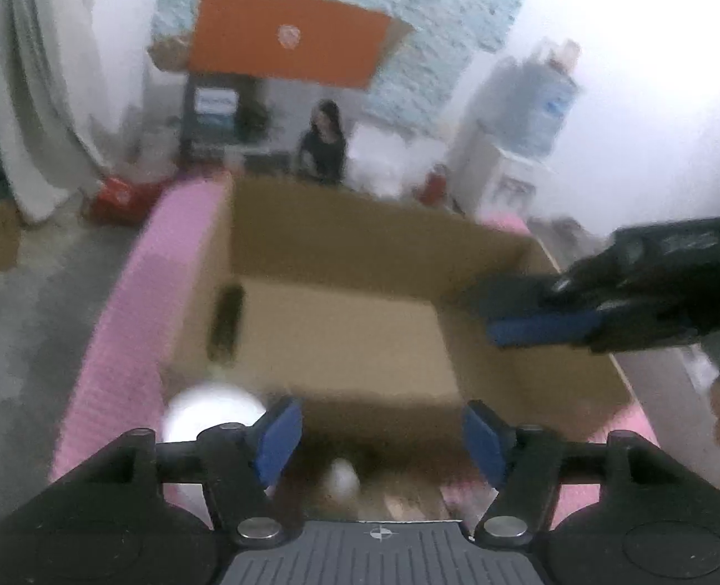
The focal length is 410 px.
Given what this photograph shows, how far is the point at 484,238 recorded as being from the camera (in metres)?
0.416

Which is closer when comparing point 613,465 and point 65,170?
point 613,465

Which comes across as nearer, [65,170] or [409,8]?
[65,170]

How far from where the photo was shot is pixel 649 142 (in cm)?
172.1

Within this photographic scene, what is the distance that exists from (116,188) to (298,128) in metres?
0.565

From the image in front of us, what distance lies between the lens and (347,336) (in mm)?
392

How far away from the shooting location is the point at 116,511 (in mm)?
57

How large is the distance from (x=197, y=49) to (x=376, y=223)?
71.8 centimetres

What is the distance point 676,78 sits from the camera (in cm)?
145.6

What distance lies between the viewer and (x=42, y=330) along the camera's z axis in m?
0.790

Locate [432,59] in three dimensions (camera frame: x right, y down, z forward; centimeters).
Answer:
(27.7, -94.3, 147.4)

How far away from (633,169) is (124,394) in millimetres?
2387

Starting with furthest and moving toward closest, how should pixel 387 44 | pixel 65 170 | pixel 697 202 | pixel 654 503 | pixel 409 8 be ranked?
pixel 697 202, pixel 409 8, pixel 65 170, pixel 387 44, pixel 654 503

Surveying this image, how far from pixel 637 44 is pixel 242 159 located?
1833 mm

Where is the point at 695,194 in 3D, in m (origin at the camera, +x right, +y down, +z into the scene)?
(2.094, -0.652, 1.945)

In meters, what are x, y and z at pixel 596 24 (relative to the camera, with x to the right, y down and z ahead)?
(1.016, -1.207, 1.336)

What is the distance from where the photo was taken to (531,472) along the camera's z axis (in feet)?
0.250

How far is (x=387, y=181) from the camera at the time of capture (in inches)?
67.10

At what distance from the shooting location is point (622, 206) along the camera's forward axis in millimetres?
1988

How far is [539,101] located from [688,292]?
5.138ft

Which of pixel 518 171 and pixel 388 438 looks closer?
pixel 388 438

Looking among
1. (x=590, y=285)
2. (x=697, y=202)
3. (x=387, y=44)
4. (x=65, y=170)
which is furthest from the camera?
(x=697, y=202)

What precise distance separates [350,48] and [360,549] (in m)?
1.002
